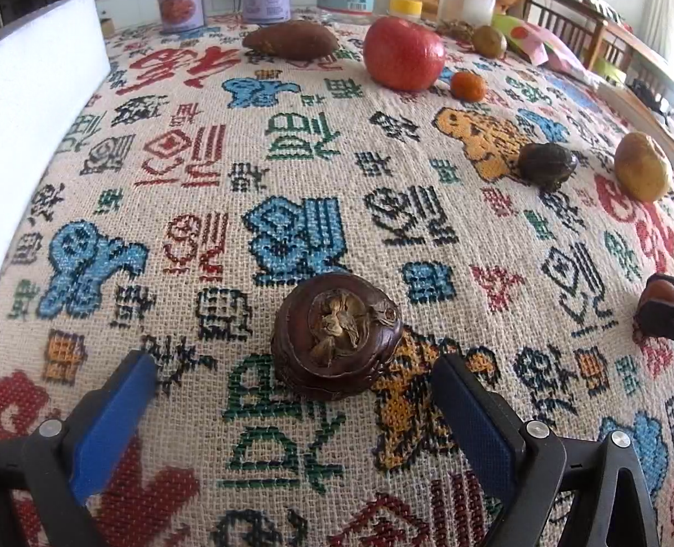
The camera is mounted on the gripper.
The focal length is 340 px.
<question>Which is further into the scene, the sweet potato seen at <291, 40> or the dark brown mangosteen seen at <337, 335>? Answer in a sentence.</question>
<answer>Of the sweet potato seen at <291, 40> and the dark brown mangosteen seen at <337, 335>, the more distant from the viewpoint is the sweet potato.</answer>
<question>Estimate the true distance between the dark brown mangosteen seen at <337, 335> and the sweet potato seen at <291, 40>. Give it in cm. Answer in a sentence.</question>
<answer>The segment joining the dark brown mangosteen seen at <337, 335> and the sweet potato seen at <291, 40> has a length of 27.0 centimeters.</answer>
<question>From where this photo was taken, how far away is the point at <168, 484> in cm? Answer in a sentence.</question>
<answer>The point at <168, 484> lies at roughly 8.4 centimeters from the camera.</answer>
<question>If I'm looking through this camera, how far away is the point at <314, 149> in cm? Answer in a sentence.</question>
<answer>The distance from the camera to the point at <314, 149> comes out to 18.6 centimeters.</answer>
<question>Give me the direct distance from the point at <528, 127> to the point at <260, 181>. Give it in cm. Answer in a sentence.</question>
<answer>The 3D distance between the point at <528, 127> and the point at <260, 181> comes to 23.5 centimeters.</answer>
